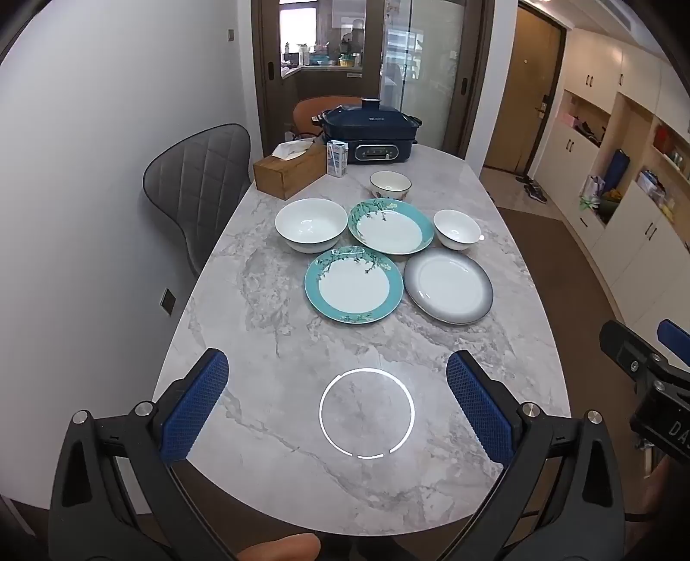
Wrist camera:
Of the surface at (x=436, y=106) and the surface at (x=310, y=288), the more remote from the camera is the surface at (x=436, y=106).
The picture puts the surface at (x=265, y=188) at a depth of 72.8 centimeters.
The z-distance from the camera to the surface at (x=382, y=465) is 31.7 centimeters.
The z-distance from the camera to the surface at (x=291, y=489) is 29.0 centimeters.
